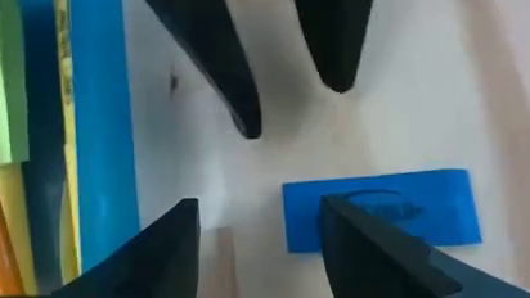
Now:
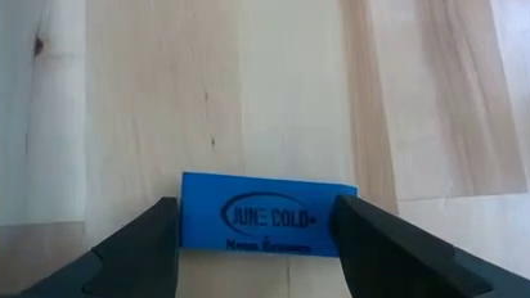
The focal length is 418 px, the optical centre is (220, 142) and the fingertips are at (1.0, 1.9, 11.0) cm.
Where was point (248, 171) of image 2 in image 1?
[380, 169]
